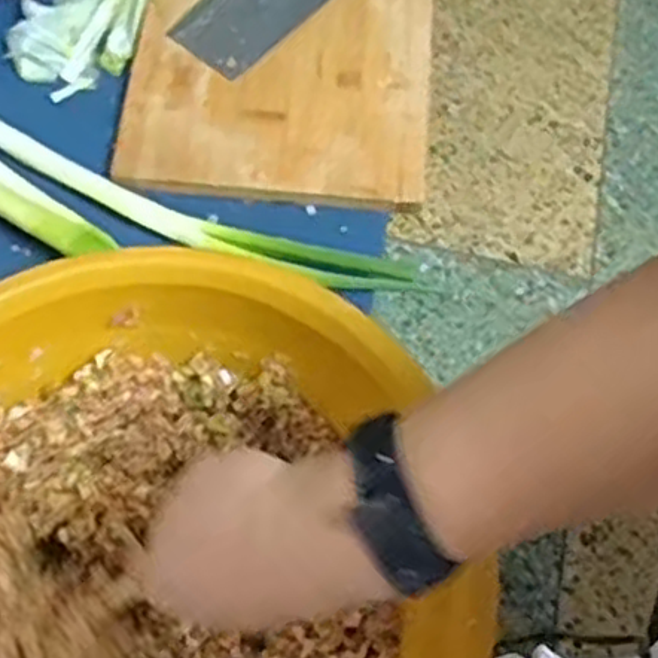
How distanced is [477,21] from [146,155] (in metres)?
1.185

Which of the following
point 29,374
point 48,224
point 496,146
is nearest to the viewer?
point 29,374

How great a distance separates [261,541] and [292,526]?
1.4 cm

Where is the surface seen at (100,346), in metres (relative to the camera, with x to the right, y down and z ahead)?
(-0.145, 0.011, 0.589)

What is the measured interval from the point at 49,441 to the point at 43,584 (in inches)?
3.54

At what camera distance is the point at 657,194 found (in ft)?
5.375

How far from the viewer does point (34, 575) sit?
1.730 feet

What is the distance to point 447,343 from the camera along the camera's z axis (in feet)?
4.908

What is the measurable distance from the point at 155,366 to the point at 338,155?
235mm

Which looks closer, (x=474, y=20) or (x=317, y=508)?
(x=317, y=508)

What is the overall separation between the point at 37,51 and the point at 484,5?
46.86 inches

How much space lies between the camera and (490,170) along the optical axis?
5.363ft

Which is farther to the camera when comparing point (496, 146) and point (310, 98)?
point (496, 146)

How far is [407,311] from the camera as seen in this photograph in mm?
1500

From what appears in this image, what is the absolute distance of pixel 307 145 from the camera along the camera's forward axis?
0.733 m

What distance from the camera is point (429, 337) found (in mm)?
1496

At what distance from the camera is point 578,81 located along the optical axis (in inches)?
67.32

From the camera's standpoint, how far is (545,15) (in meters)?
1.780

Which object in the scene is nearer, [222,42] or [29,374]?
[29,374]

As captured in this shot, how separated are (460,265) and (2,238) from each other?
3.242 feet

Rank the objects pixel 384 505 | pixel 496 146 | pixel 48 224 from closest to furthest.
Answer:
1. pixel 384 505
2. pixel 48 224
3. pixel 496 146

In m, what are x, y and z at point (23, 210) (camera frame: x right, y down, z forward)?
(-0.220, -0.085, 0.665)

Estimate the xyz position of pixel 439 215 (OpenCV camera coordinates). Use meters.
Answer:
(0.182, -0.188, 1.579)
